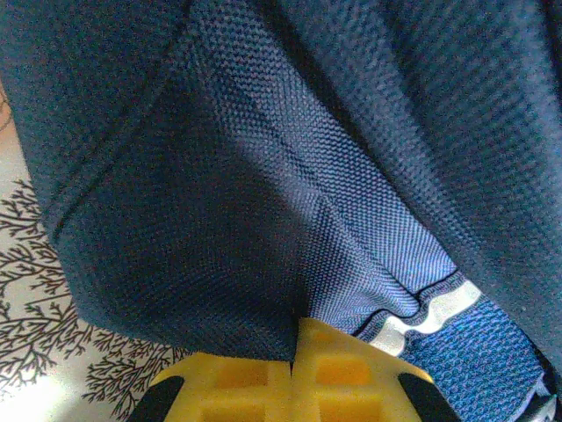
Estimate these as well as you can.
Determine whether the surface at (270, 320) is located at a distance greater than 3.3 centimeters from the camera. yes
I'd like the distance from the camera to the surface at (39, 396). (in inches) 3.2 inches
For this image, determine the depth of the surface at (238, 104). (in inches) 2.6 inches
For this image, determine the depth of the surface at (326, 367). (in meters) 0.070 meters
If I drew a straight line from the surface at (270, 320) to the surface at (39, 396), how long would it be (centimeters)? 6.0 centimeters
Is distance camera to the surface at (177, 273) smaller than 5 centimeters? no
